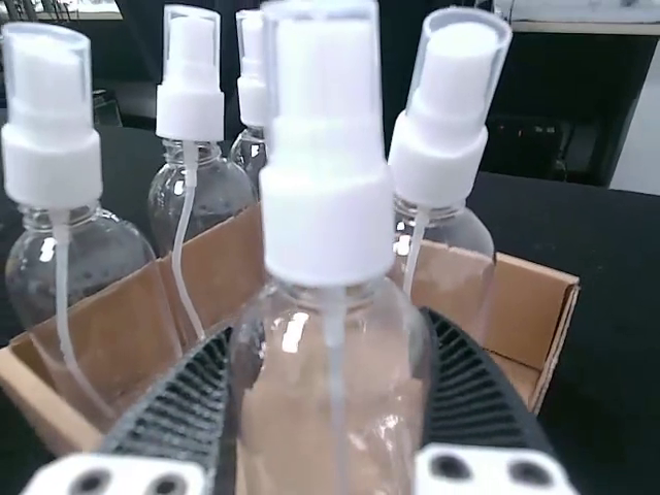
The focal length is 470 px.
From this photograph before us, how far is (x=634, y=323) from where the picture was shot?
0.727 feet

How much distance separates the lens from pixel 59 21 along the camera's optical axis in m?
1.854

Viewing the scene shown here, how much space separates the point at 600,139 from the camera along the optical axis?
1574 millimetres

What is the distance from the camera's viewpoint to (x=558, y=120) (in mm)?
1567

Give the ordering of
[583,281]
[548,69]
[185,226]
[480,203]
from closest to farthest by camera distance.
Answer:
[185,226] → [583,281] → [480,203] → [548,69]

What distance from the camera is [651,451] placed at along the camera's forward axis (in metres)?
0.169

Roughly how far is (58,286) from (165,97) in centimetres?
6.9

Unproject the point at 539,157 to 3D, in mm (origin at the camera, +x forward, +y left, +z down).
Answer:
(1608, -739, -293)

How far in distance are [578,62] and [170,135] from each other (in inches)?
64.35

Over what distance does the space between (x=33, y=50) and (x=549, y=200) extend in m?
0.301

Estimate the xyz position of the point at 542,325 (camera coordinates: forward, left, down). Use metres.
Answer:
(0.192, -0.089, 0.034)

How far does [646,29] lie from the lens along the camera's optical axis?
1355mm

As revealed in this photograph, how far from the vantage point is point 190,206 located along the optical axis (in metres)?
0.168

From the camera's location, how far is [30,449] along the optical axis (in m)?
0.180

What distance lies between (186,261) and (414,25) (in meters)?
0.585

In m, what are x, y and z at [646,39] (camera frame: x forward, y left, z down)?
(1.382, -0.957, -0.603)

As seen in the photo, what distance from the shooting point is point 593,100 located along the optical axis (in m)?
1.512

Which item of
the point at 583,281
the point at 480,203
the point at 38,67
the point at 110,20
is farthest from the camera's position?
the point at 110,20

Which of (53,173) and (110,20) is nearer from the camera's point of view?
(53,173)

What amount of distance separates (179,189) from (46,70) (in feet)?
0.209

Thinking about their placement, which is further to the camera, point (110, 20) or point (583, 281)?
point (110, 20)

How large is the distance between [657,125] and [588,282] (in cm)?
162.2

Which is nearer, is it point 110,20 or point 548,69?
point 548,69
